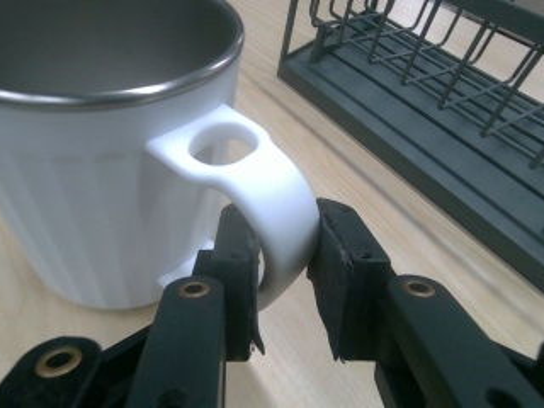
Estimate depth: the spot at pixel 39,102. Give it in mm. The camera sees the spot at pixel 39,102 at a depth of 70 mm.
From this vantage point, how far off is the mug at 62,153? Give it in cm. The distance from the camera to the mug at 62,153 is 8.5 cm.
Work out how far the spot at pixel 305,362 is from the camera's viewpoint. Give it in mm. Looking through the camera, the spot at pixel 305,362 is about 149 mm away.
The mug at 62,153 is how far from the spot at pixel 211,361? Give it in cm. The segment joining the spot at pixel 211,361 and the mug at 62,153 has a length of 6.3 cm.
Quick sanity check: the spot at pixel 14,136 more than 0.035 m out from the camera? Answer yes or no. Yes.
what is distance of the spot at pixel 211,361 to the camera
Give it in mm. The spot at pixel 211,361 appears at a camera distance of 51 mm.
